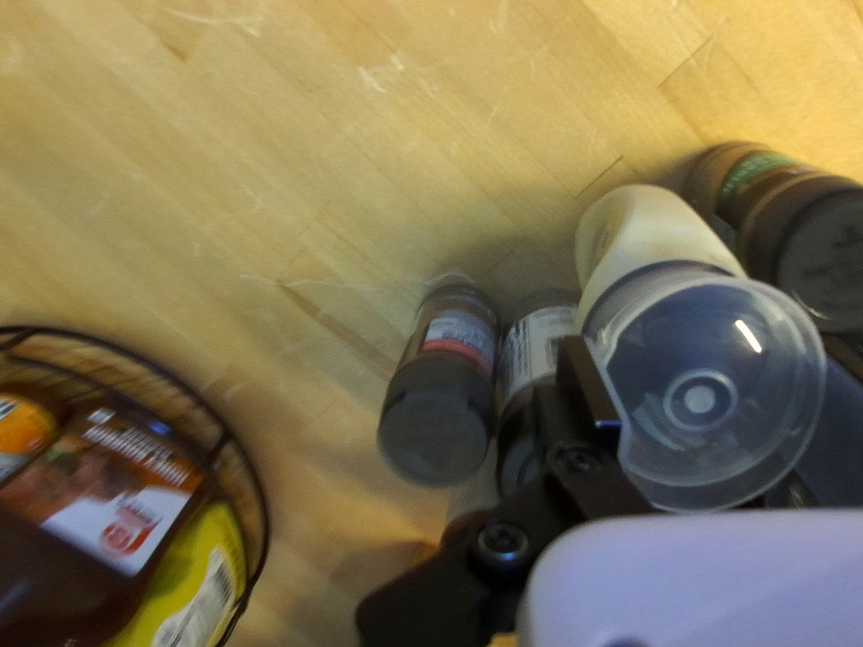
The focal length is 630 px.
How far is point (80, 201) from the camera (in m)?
0.324
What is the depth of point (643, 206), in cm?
22.1
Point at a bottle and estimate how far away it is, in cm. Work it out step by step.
Pixel: (435, 425)
Opposite edges: (393, 375), (493, 395)
Span in pixels = √((493 - 393)² + (395 - 375)²) = 102 px
Real span ≈ 3.8 cm
Distance from the camera = focal length · real span / span in pixels = 630 · 3.8 / 102 = 23.5 cm
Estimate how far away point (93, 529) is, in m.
0.274
